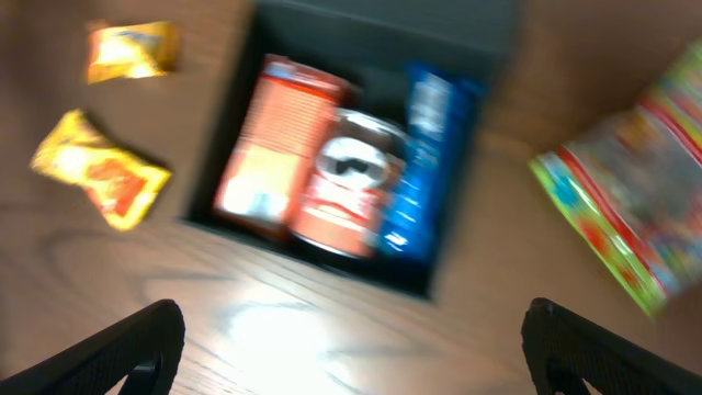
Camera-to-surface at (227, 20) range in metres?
~0.356 meters.
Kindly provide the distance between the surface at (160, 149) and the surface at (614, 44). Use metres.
~0.432 meters.
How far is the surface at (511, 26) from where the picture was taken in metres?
~0.247 meters.
